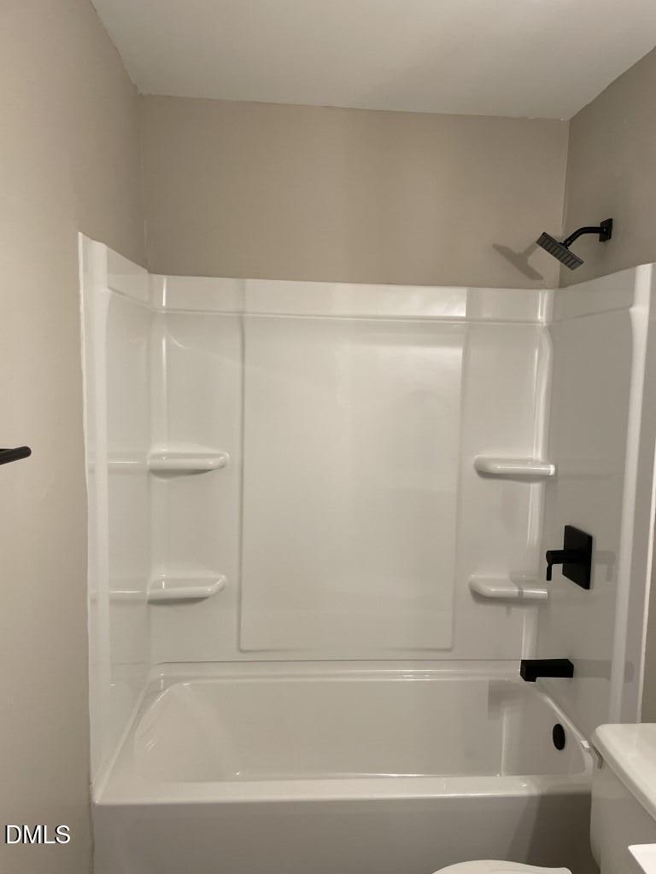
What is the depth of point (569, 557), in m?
2.138
